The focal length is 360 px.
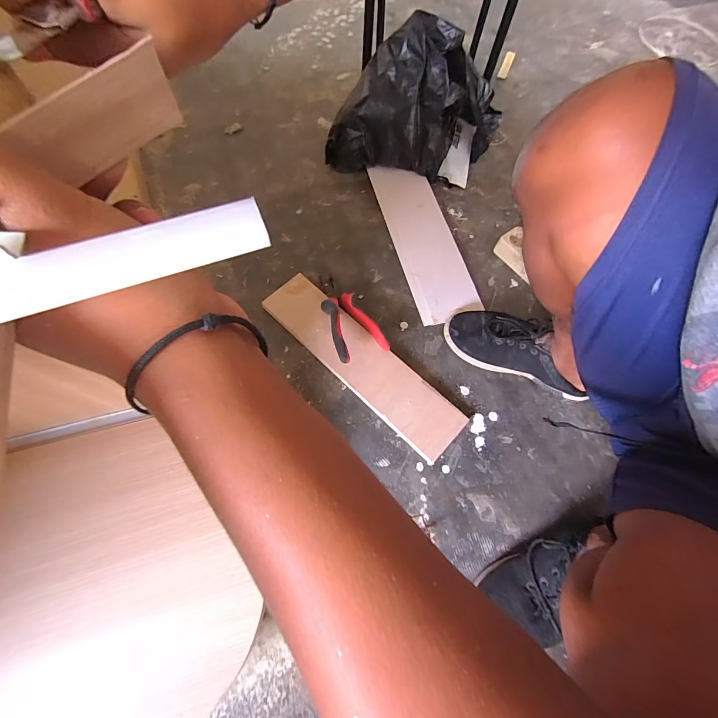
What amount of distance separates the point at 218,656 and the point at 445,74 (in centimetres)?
94.1

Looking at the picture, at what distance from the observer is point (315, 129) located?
2.854 feet

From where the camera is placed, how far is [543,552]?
1.537 ft

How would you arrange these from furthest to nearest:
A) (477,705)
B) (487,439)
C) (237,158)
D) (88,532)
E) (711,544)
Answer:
(237,158), (487,439), (88,532), (711,544), (477,705)

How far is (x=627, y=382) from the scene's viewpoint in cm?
37.3

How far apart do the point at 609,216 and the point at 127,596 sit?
0.593m

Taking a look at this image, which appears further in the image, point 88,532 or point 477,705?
point 88,532

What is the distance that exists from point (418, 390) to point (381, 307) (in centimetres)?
17.8

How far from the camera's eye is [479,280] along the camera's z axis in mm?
708

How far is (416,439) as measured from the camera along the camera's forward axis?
0.557m

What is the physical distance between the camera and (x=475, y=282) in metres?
0.704

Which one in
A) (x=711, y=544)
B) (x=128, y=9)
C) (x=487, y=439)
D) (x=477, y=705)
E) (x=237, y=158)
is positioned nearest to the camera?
(x=477, y=705)

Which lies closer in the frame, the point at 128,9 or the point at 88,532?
the point at 128,9

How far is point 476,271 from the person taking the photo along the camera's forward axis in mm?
717

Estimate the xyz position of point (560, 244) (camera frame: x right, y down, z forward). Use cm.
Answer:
(17.3, -9.8, 30.7)

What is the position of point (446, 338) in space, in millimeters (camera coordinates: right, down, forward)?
(153, -35, 627)

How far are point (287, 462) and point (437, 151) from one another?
80.1 centimetres

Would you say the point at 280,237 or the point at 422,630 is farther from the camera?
the point at 280,237

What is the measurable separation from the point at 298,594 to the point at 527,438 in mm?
566

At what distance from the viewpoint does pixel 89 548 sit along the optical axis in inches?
16.44

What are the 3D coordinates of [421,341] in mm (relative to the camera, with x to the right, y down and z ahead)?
(113, -31, 645)

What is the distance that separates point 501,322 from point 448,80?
1.546ft

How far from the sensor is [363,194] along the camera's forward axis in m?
0.775
